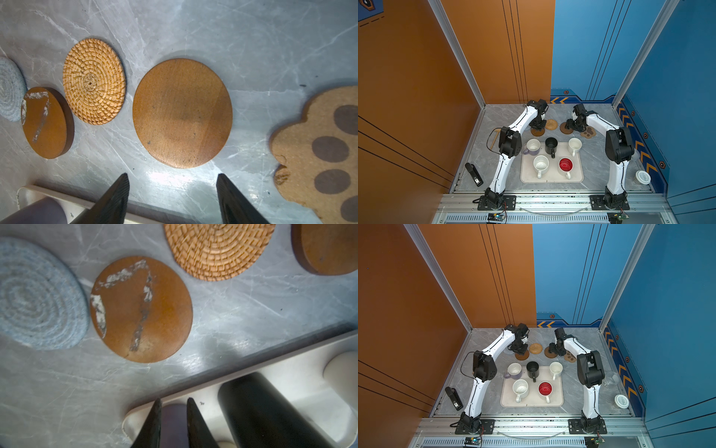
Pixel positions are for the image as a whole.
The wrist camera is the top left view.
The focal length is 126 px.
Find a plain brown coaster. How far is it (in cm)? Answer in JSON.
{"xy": [182, 112], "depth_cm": 13.3}
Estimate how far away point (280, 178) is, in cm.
11.9
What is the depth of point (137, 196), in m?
0.177
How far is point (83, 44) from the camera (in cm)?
16.6
